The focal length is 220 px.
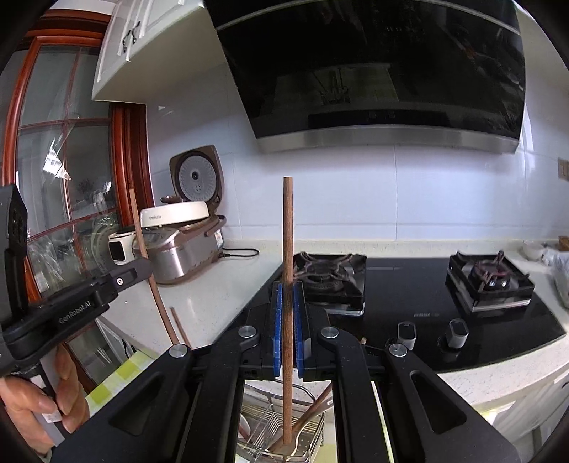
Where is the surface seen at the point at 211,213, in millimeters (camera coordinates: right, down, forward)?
(-288, -83, 812)

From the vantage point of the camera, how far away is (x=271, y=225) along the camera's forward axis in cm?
85.4

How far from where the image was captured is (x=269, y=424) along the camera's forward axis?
22.7 cm

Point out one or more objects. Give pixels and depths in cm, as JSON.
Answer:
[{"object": "black gas hob", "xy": [420, 285], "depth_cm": 47.1}, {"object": "range hood", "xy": [373, 71], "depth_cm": 40.9}]

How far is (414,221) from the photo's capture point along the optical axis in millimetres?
664

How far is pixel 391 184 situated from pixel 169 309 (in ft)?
2.527

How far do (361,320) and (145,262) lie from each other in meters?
0.389

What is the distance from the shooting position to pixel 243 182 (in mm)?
837

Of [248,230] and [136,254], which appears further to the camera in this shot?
[248,230]

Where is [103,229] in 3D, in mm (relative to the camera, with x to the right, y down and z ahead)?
(-1128, -38, 1009)

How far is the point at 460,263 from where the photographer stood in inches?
17.24

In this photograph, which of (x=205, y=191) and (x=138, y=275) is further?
(x=205, y=191)

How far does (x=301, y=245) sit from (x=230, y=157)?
0.443 metres

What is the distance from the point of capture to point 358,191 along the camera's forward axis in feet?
2.308

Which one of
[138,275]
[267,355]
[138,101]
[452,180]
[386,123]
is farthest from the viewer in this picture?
[138,101]

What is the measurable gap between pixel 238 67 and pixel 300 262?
572 mm

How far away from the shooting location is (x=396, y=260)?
626 mm

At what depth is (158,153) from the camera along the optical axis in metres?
0.947
